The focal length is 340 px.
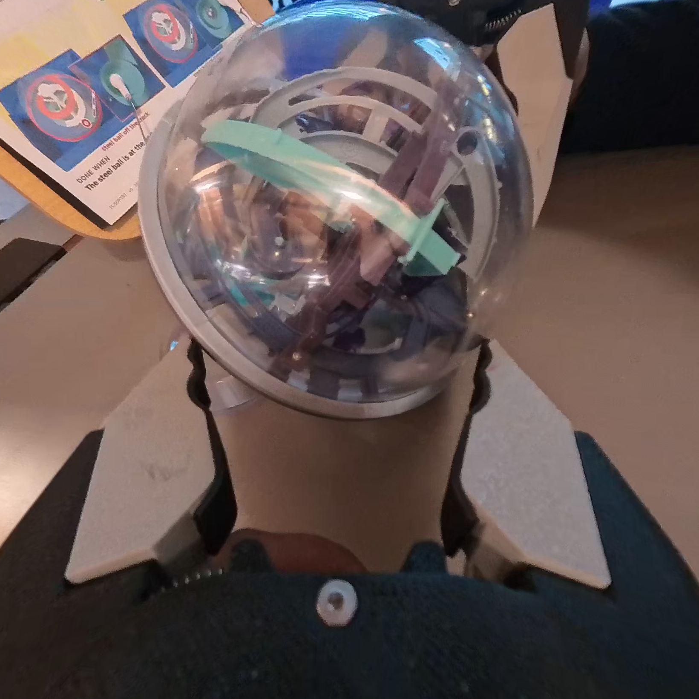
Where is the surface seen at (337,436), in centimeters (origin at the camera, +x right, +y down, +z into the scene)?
(-0.7, 5.1, 19.6)

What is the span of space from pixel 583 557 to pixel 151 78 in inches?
16.92

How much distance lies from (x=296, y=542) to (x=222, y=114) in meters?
0.173

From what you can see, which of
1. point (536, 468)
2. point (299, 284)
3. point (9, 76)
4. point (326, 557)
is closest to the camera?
point (536, 468)

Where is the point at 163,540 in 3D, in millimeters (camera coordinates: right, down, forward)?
(-33, 34, 59)

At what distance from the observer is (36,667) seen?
44mm

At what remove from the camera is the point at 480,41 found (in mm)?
186

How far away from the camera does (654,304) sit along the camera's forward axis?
0.207 meters

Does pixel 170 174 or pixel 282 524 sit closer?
pixel 170 174

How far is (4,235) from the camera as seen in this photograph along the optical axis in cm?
42.8

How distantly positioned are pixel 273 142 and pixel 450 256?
5.5 centimetres

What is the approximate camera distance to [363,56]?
0.345ft

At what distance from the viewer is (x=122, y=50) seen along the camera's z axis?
29.6cm

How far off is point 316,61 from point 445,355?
0.315 ft

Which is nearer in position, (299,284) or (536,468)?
(536,468)

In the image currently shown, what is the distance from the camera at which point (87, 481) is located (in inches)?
2.71

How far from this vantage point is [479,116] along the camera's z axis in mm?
105

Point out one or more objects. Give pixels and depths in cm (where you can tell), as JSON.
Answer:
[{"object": "grey equator ring", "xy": [162, 272]}, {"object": "tan table", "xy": [640, 308], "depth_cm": 20.7}]
